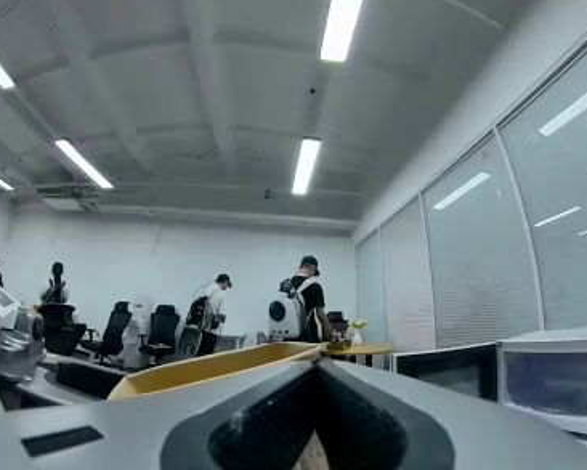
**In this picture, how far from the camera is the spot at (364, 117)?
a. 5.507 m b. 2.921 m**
b

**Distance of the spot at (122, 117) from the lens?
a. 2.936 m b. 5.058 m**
a

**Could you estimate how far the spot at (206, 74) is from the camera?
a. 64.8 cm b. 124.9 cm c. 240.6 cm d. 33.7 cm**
c

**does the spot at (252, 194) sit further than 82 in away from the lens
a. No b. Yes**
b

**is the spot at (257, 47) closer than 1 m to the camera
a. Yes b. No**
b

